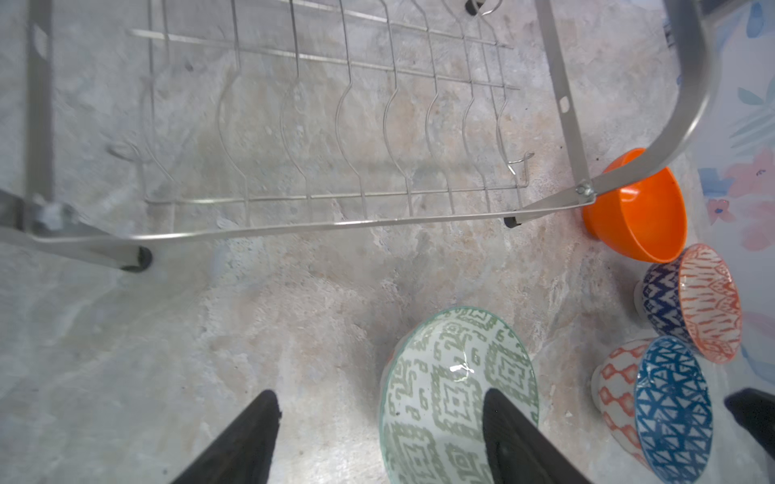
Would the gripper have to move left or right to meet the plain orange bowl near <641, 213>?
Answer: Right.
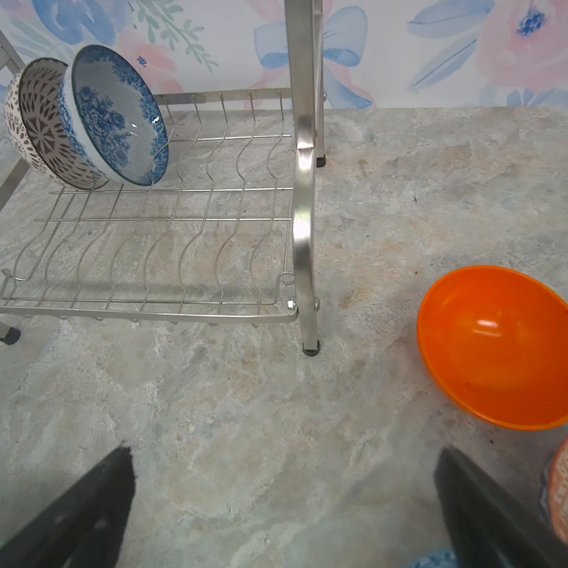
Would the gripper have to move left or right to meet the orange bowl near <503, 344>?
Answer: Right.
